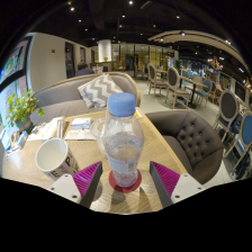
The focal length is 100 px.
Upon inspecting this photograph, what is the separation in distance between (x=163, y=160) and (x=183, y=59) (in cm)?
726.2

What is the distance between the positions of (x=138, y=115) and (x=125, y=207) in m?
0.425

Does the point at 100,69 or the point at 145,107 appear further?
the point at 100,69

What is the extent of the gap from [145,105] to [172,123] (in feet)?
5.427

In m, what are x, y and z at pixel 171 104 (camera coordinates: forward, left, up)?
(2.405, -1.206, 0.574)

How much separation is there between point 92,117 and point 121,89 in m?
0.830

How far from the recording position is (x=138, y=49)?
4.719 m

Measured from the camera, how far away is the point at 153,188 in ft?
0.691

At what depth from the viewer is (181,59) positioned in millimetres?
4554

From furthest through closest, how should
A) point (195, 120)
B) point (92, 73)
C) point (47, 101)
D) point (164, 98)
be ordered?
point (164, 98) > point (92, 73) > point (47, 101) > point (195, 120)

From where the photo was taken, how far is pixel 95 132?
234 millimetres

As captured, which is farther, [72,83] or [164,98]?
[164,98]

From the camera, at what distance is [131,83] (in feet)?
3.518

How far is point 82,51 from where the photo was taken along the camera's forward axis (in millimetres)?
3827

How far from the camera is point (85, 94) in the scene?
112.3cm

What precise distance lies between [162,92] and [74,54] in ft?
13.661

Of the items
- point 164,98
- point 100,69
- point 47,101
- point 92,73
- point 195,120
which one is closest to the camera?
point 195,120

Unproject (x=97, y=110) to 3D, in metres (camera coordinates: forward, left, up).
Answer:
(1.023, 0.317, 0.158)

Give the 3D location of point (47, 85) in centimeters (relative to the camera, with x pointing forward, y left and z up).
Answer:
(162.6, 192.2, 98.8)

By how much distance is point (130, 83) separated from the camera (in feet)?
3.590

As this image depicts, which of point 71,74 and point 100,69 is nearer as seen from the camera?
point 100,69

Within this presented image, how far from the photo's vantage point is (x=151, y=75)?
8.415 ft

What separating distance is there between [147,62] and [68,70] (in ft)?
15.641
